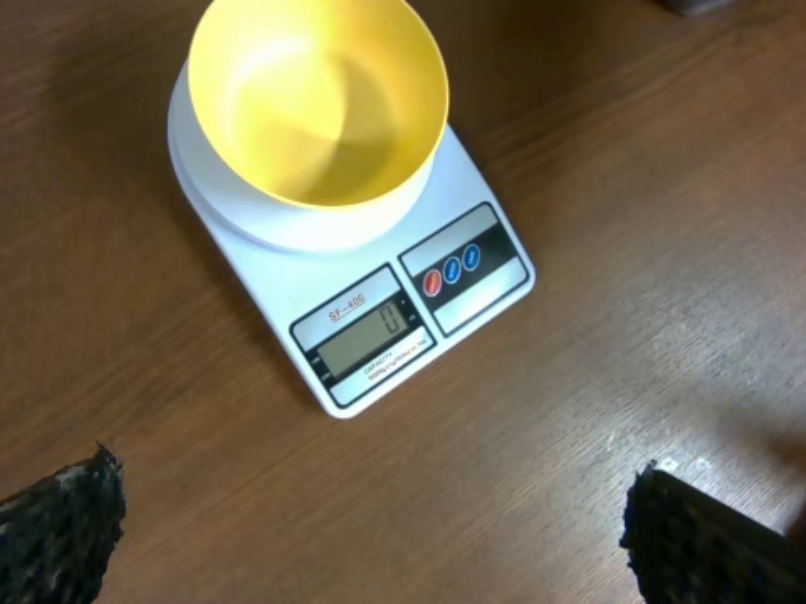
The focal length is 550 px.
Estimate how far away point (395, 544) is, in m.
0.316
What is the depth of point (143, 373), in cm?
29.7
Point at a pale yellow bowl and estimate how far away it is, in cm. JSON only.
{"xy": [321, 91], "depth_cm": 29.3}
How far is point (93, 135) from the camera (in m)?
0.306
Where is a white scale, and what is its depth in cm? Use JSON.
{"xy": [370, 307], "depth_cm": 30.7}
